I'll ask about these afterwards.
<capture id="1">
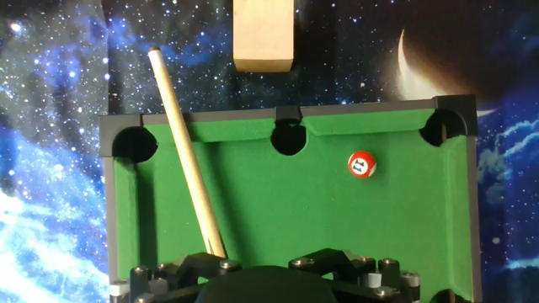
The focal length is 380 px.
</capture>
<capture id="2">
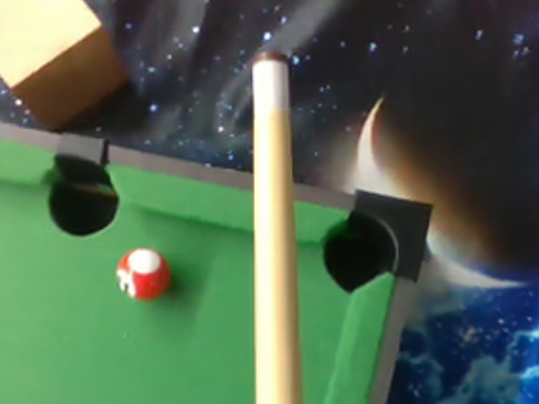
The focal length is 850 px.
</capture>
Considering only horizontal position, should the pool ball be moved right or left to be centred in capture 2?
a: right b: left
a: right
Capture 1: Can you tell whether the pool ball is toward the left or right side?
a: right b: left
a: right
